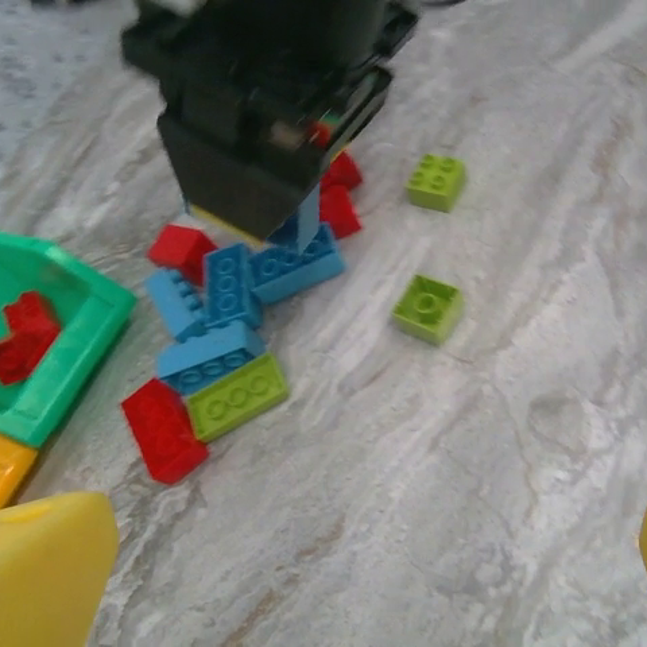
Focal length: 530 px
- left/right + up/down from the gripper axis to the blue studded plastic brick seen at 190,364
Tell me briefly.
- You'd move 11.6 centimetres to the left and 9.5 centimetres down.
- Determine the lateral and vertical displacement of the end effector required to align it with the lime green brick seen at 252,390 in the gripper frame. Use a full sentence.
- Move the gripper 7.7 centimetres to the left and 10.9 centimetres down.
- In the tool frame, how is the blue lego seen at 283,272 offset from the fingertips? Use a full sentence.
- Shift 6.3 centimetres to the left, 5.3 centimetres down and 27.5 centimetres forward.
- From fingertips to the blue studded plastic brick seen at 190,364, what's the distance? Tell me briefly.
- 26.6 centimetres, roughly.
